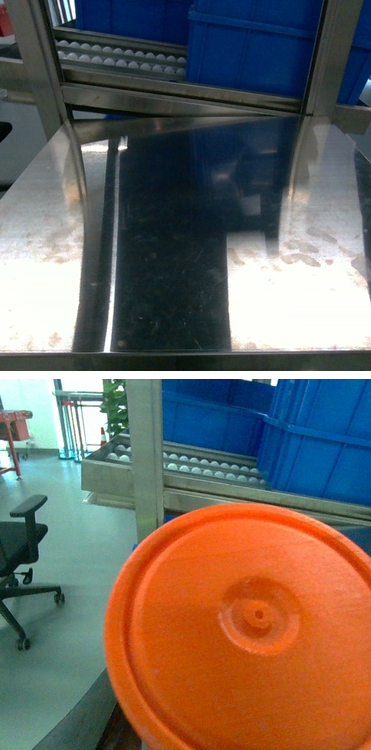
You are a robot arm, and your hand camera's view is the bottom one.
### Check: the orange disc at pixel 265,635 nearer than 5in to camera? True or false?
True.

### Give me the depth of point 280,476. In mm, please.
796mm.

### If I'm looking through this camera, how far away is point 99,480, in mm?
738mm.

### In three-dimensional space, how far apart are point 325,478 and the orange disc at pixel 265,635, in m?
0.83m.

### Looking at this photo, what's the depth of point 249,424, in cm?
117cm.

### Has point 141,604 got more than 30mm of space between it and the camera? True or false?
True.

